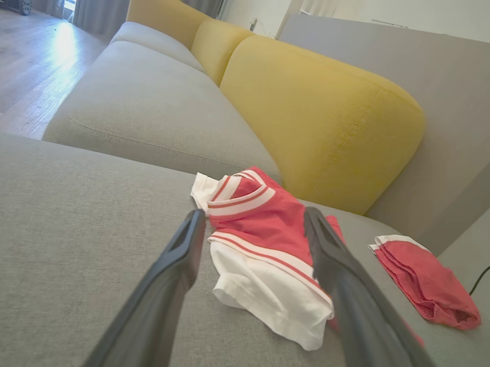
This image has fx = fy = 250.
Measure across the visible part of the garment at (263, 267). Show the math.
Actual span ≈ 18.2 cm
Endpoints: (237, 174), (283, 336)
Span in the image = √((283 − 237)² + (336 − 174)²) = 168 px
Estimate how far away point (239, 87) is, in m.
1.23
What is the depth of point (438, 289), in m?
0.38
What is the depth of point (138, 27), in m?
1.90
